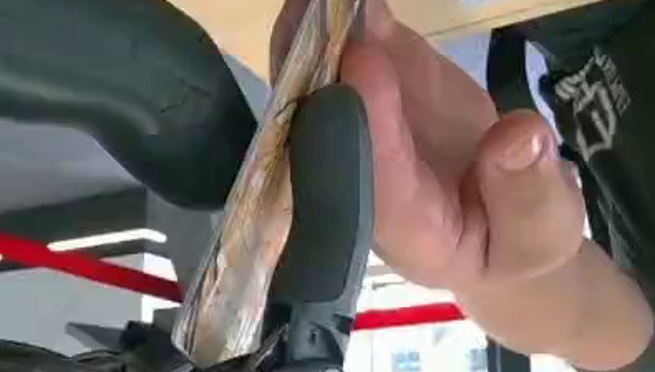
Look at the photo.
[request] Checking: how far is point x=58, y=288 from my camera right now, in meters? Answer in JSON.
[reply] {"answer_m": 3.40}
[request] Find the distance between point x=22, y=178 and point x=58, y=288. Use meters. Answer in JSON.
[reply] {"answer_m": 0.61}
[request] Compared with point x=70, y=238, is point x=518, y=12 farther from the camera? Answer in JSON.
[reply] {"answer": false}
